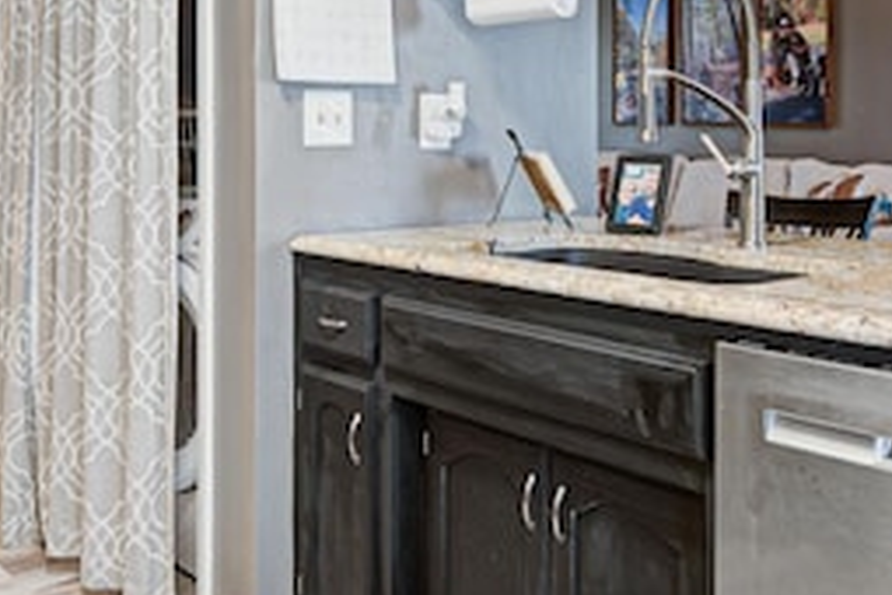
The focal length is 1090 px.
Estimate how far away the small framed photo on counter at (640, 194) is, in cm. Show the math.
Edge pixels: (641, 154), (641, 234)
Actual size ≈ 17.3 cm
Size in pixels = 234 - 154 = 80 px
Distance from the camera = focal length · actual size / size in pixels = 1090 · 17.3 / 80 = 235.7 cm
